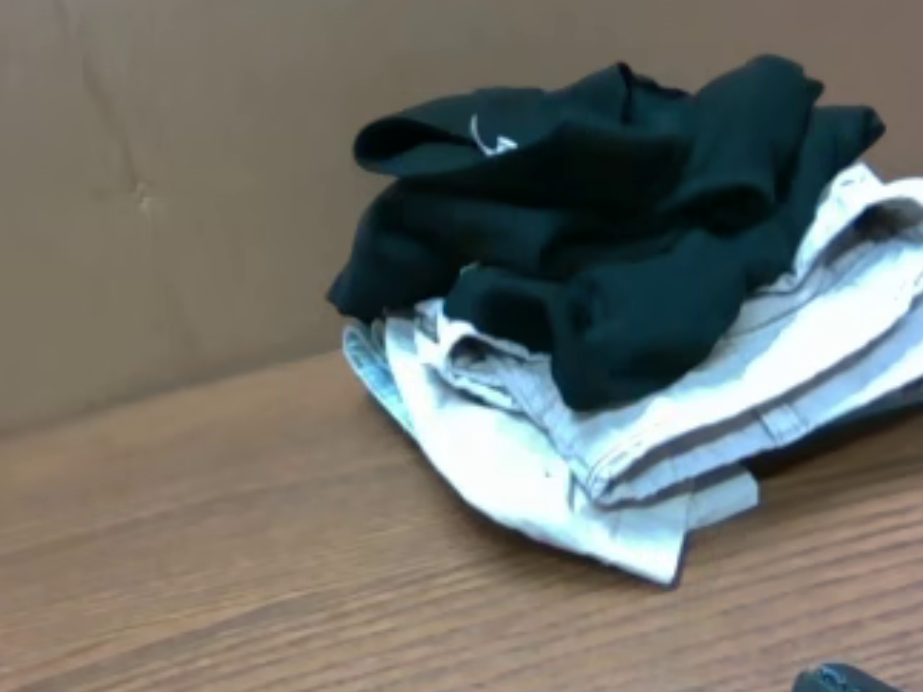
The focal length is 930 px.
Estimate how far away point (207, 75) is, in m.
0.560
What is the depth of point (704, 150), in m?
0.397
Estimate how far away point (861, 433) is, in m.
0.411
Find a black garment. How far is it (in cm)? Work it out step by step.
Position in the image: (621, 190)
Endpoints: (353, 252), (806, 225)
Size in pixels = sqrt((806 - 353)^2 + (252 - 225)^2) = 454 px
True size ≈ 20.6 cm
Distance from the camera = focal length * true size / size in pixels = 930 * 20.6 / 454 = 42.2 cm
